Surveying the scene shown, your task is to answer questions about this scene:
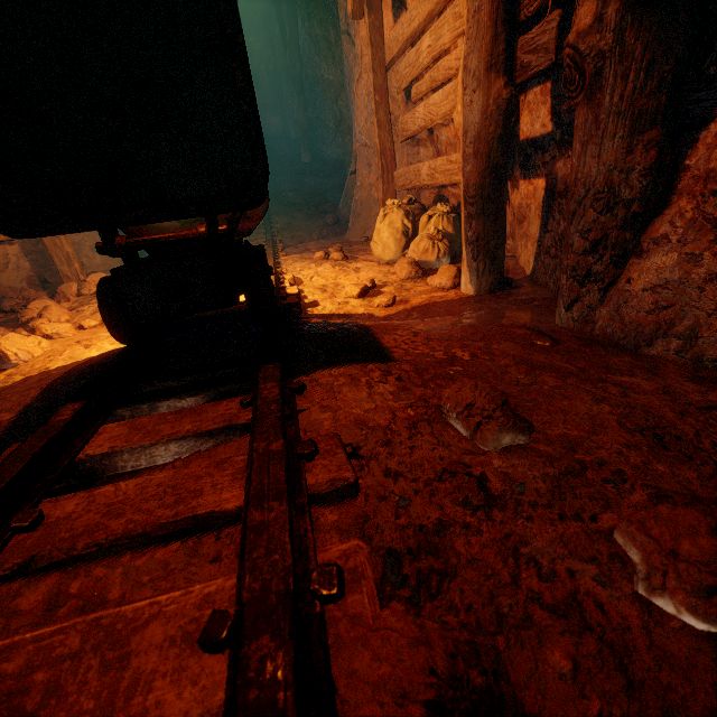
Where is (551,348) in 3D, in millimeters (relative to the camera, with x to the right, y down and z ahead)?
(886, -44, 1644)

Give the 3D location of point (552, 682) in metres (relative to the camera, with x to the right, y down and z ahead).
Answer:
(0.34, 0.57, 0.63)

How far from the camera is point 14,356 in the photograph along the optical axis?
253 centimetres

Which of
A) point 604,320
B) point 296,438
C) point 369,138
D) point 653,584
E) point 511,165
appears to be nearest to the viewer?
point 653,584

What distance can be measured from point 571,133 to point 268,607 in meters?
3.12

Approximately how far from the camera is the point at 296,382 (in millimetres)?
1378

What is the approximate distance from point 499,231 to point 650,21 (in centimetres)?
136

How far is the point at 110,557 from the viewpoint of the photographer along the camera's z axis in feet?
2.78

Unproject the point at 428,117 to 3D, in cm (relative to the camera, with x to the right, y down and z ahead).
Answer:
(69, -237, 352)

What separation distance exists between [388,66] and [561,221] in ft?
10.6

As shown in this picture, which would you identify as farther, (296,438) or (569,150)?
(569,150)

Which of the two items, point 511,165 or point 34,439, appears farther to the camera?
point 511,165

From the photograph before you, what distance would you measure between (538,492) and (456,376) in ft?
2.04

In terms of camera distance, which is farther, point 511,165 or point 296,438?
point 511,165

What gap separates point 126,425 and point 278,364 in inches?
23.3

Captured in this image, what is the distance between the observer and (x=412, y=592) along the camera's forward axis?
76 centimetres

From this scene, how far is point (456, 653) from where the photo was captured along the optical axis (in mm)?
508

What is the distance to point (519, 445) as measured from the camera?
1122 millimetres

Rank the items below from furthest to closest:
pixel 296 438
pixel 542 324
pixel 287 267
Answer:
pixel 287 267, pixel 542 324, pixel 296 438

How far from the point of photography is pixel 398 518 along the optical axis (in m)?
0.91

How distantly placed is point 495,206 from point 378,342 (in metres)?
1.51

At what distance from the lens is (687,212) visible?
137 centimetres

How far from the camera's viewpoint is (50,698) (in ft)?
1.83
